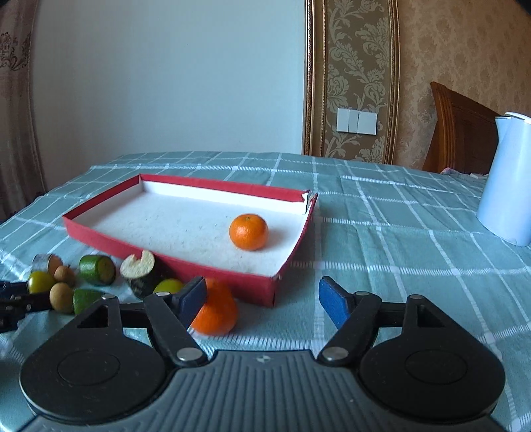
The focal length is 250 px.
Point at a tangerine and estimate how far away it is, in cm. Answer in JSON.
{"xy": [248, 231], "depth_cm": 26.4}
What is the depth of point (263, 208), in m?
0.368
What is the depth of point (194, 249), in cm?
27.9
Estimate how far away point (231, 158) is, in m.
0.648
